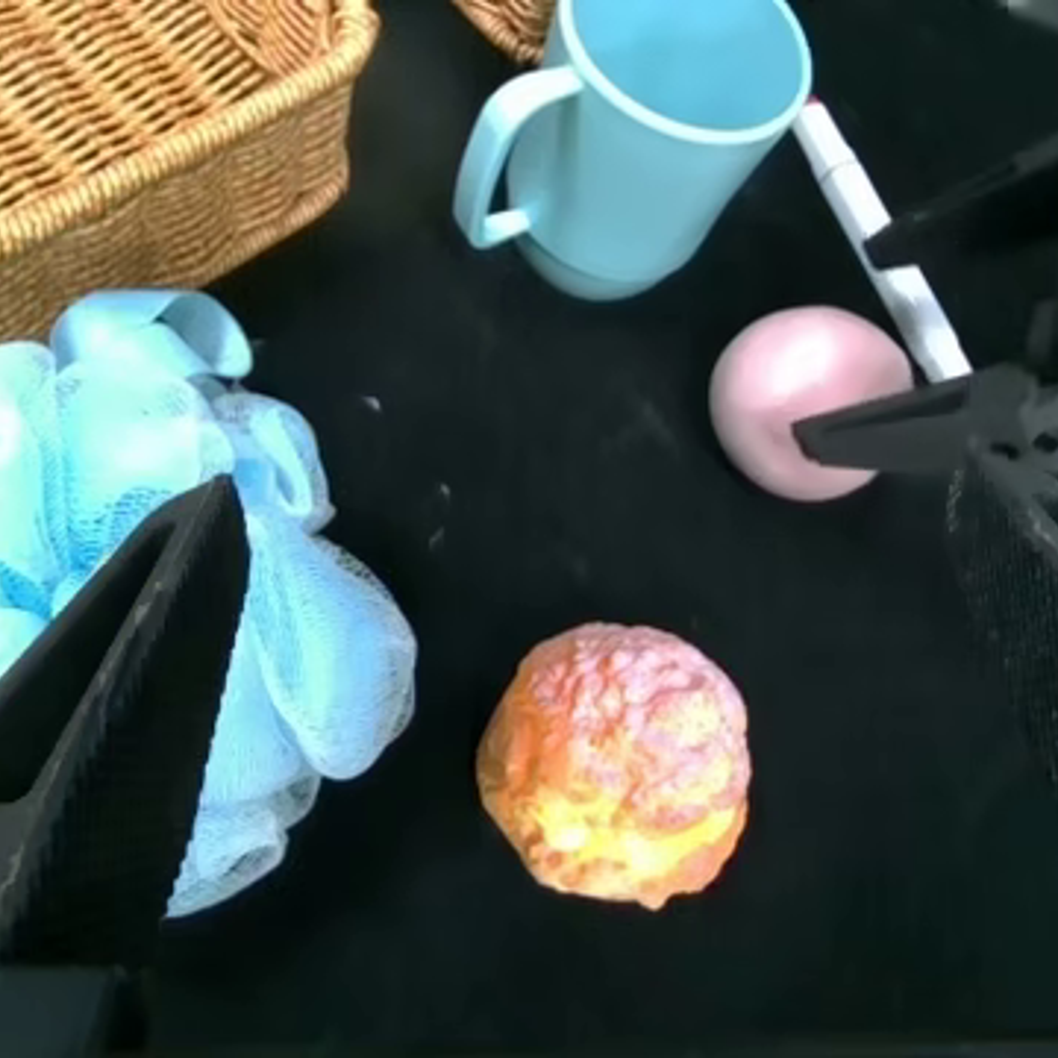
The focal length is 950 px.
For a two-finger grasp, how wide is the crusty cream puff?
(1) 7.3 centimeters
(2) 1.9 centimeters
(3) 3.8 centimeters
(4) 1.0 centimeters
-> (1)
